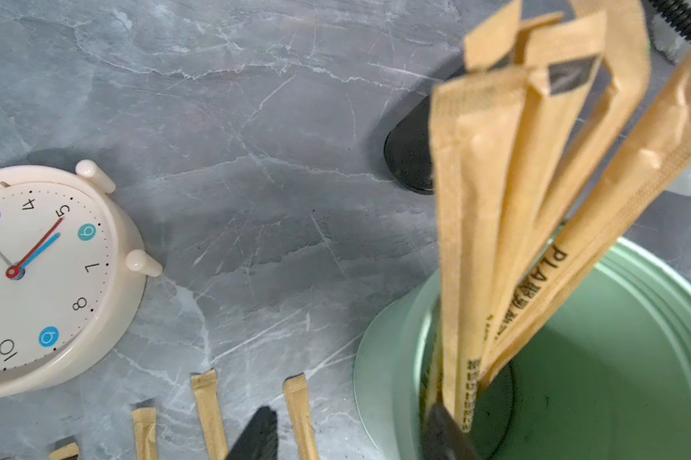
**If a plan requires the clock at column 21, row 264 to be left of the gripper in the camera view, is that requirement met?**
Yes.

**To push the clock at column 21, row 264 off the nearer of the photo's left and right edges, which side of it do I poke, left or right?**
Right.

